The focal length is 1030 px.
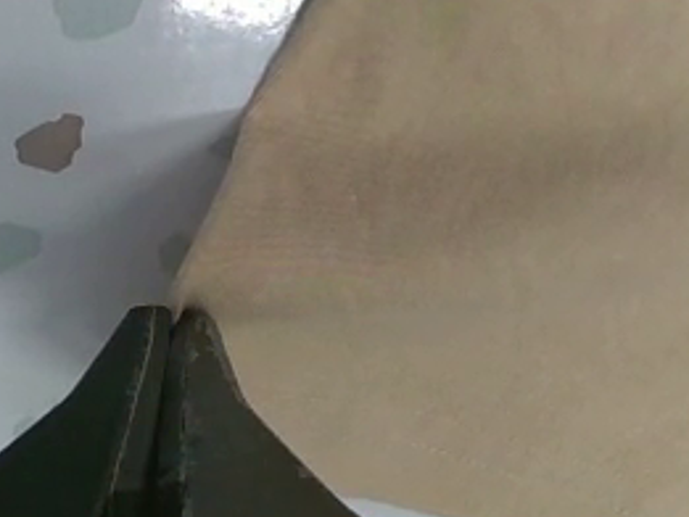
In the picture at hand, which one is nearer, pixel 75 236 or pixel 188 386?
pixel 188 386

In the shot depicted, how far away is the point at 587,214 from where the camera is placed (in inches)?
7.19

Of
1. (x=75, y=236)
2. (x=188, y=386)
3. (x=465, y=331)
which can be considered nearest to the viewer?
(x=188, y=386)

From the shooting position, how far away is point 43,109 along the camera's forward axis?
0.482ft

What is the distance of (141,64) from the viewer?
0.147m

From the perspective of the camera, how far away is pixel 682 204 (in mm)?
187

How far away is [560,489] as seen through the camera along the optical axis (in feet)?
0.724

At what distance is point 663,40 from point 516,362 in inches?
2.51

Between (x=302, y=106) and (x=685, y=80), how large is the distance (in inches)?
2.55

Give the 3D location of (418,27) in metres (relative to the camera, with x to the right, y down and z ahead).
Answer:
(0.011, -0.035, 0.156)

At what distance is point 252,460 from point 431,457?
117 millimetres

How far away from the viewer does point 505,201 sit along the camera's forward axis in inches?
6.92

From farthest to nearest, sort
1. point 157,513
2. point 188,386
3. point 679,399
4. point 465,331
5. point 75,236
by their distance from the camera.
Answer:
point 679,399, point 465,331, point 75,236, point 188,386, point 157,513

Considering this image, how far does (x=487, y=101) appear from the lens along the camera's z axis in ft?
0.541

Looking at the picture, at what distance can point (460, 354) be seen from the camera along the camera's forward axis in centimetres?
19.1

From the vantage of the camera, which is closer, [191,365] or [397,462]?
[191,365]

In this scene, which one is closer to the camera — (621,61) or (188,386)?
(188,386)

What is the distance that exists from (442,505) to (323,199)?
3.10 inches

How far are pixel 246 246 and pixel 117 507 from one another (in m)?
0.088

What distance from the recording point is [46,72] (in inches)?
5.67

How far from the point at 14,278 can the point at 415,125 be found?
68mm

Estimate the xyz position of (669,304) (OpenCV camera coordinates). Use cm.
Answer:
(6.0, 0.8, 20.0)

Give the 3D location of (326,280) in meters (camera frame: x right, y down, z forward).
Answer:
(-0.003, 0.003, 0.173)
